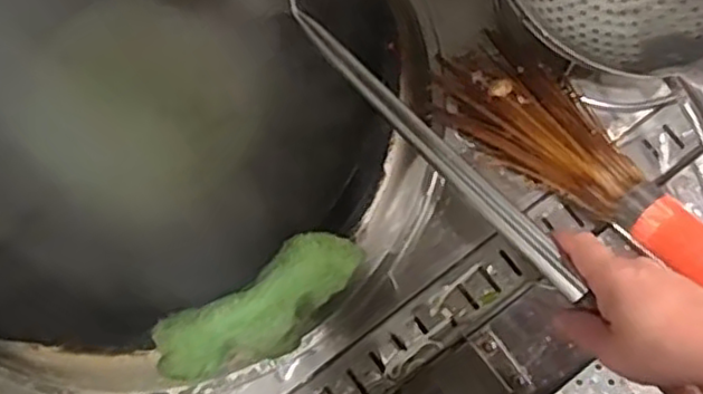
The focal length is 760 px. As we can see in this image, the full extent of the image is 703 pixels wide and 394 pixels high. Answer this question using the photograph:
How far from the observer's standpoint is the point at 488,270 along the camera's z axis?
2.245 feet

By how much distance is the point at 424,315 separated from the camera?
67.9 cm

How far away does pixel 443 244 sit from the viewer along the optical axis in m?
0.703

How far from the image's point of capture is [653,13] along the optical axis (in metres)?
0.679

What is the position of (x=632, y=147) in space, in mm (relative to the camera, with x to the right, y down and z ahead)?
(266, -47, 707)

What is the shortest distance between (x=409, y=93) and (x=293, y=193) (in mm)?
205

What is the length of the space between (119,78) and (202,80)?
53 millimetres

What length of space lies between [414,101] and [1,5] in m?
0.347

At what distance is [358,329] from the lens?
67.8 cm

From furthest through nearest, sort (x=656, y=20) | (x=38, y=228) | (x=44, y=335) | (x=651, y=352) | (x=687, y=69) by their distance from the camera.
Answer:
(x=656, y=20) → (x=687, y=69) → (x=44, y=335) → (x=38, y=228) → (x=651, y=352)

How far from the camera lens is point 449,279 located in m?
0.691

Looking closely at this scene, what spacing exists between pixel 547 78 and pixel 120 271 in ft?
1.309

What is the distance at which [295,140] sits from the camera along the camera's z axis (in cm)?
55.1

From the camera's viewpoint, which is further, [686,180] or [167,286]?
[686,180]

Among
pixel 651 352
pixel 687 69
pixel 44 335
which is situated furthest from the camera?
pixel 687 69

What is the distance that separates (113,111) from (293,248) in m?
0.139

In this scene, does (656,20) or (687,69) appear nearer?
(687,69)

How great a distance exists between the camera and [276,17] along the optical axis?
1.835 feet

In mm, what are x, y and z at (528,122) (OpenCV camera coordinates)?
(153, -65, 656)

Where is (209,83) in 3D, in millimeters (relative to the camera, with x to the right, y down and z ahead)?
(-93, -75, 518)

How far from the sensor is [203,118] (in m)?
0.510

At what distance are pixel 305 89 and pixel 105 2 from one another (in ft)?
0.470

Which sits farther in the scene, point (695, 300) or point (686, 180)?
point (686, 180)
